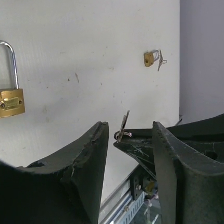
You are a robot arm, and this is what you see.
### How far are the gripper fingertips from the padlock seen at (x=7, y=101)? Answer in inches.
5.0

